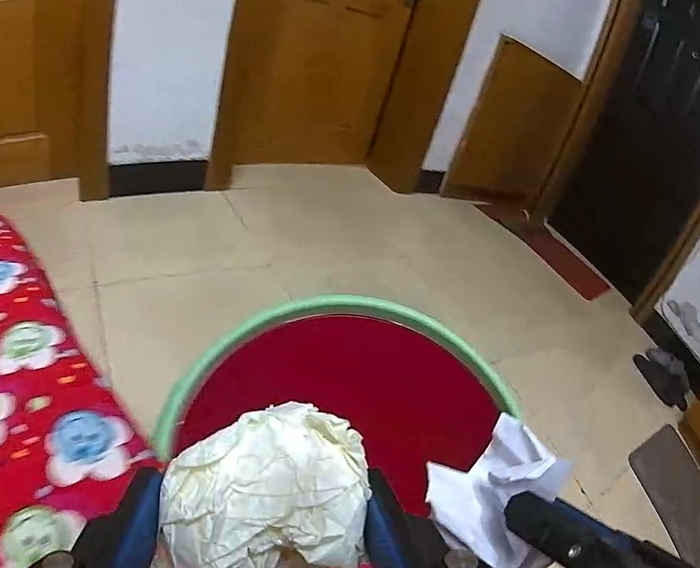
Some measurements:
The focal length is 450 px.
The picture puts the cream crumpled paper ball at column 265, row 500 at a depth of 3.6 in.
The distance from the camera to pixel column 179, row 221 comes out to 53.0 in.
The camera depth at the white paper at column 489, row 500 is 6.7 in.
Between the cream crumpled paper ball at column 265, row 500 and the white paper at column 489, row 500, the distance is 4.7 in.
